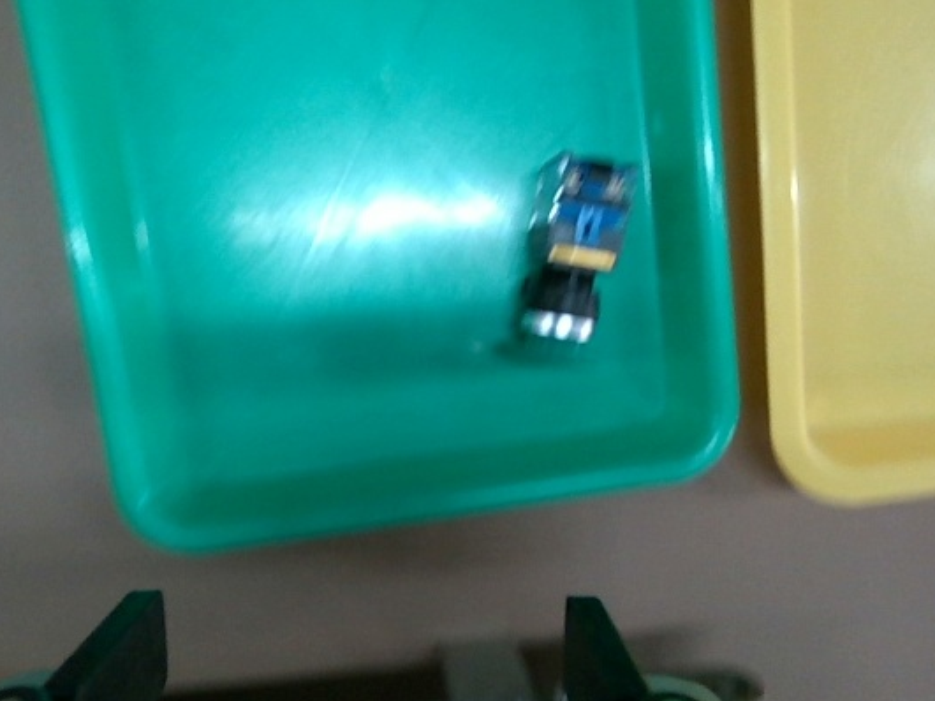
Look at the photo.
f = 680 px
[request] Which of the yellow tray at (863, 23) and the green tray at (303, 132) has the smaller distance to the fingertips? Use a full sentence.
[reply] Between the yellow tray at (863, 23) and the green tray at (303, 132), my fingertips are closest to the green tray.
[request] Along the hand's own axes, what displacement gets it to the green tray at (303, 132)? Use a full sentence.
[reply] The fingertips will meet the green tray at (303, 132) after a gripper-frame move of 3.4 cm left, 14.0 cm up and 12.8 cm forward.
